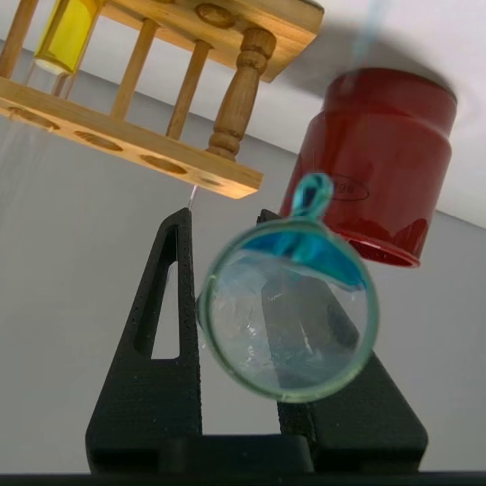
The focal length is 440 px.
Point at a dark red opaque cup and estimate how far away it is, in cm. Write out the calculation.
Location: (376, 144)
Opposite edges: (303, 141), (442, 181)
Apparent span = √((442 − 303)² + (181 − 141)²) = 145 px
Physical span ≈ 7.3 cm
Depth = focal length × physical span ÷ apparent span = 440 × 7.3 ÷ 145 = 22.2 cm
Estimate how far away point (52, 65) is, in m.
0.186
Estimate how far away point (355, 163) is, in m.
0.214
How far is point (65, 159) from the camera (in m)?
0.387
